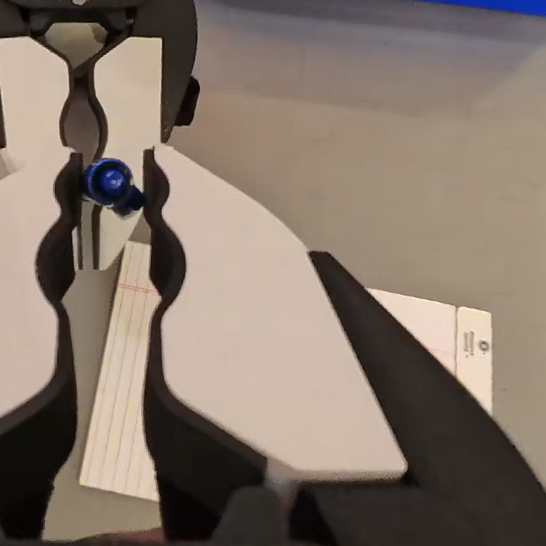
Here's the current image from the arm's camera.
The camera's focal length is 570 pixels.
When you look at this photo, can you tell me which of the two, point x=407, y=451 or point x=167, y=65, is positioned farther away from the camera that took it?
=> point x=167, y=65
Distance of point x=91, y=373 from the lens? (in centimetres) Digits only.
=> 29.6
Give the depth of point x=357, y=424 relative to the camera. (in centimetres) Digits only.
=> 7.6
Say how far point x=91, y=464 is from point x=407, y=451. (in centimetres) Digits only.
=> 24.8
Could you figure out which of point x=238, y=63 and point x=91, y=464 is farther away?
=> point x=238, y=63
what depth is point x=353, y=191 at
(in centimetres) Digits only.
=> 36.1
